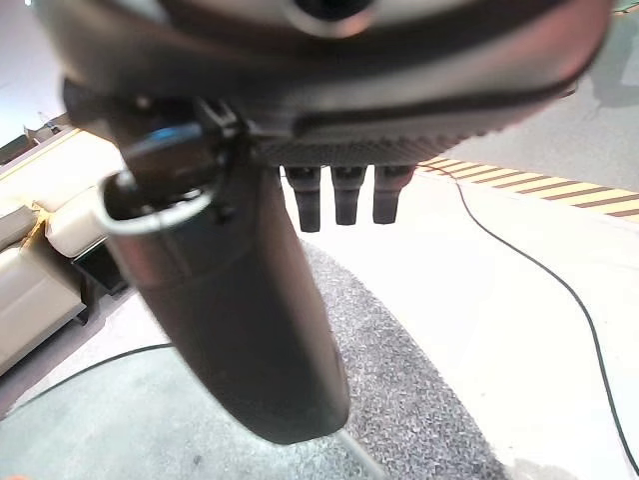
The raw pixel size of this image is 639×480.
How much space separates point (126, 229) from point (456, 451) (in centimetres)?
36.6

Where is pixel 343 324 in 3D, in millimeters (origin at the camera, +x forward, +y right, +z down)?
(504, 44, 126)

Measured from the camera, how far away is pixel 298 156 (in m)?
0.062

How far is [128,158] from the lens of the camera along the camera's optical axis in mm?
55

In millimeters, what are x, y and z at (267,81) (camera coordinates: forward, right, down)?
(46, -8, -26)

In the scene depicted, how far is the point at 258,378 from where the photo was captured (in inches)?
2.89

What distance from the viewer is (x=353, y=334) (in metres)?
0.479

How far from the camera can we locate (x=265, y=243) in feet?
0.205

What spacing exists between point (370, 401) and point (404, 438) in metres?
0.060

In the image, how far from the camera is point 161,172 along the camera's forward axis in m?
0.056

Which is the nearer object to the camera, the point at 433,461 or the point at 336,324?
the point at 433,461

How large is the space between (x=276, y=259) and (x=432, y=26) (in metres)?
0.048

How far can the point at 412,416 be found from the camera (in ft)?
1.134

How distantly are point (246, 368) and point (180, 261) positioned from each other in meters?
0.031

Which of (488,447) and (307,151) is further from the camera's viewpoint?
(488,447)

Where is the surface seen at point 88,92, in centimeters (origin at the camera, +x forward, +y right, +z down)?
(4.8, -3.7, -2.5)

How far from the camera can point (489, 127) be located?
0.056 metres

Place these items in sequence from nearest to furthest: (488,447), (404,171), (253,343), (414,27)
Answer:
(414,27) < (253,343) < (404,171) < (488,447)

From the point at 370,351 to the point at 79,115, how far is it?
1.446 ft

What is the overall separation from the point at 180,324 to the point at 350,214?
0.099 meters

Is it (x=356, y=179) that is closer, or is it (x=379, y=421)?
(x=356, y=179)

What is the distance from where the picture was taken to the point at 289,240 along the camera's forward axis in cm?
6.9

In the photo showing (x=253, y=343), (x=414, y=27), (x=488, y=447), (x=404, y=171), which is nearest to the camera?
(x=414, y=27)
